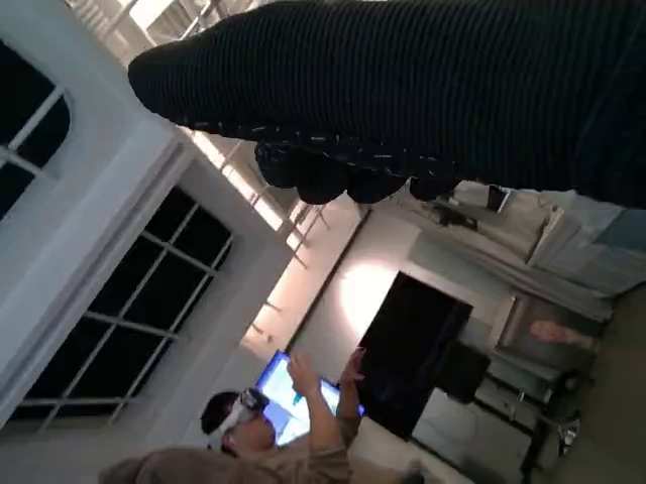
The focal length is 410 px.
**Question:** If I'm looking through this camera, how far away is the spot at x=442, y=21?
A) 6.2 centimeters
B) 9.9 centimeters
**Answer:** A

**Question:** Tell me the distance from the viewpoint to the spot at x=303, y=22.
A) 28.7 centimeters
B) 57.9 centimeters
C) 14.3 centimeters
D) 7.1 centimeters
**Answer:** D

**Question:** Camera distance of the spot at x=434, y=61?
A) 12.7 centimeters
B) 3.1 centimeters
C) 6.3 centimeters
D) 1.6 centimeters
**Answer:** C

